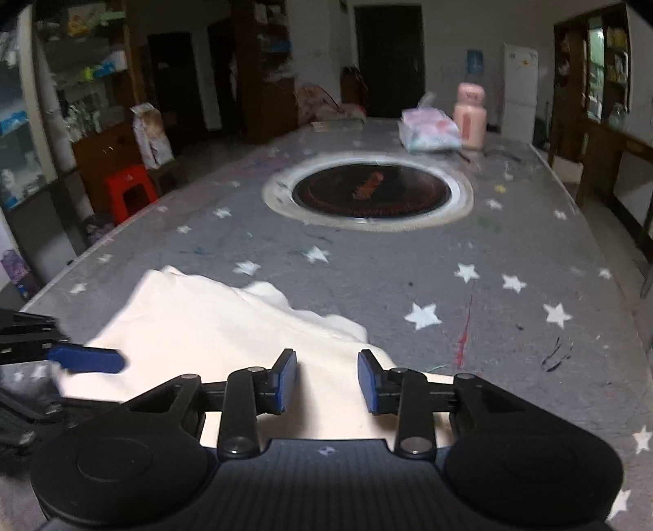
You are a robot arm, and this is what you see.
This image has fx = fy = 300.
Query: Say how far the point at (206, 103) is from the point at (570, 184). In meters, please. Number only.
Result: 5.18
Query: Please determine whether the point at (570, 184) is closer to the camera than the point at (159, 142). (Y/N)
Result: N
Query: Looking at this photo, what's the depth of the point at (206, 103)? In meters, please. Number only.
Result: 4.05
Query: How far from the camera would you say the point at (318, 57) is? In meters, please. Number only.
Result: 3.27
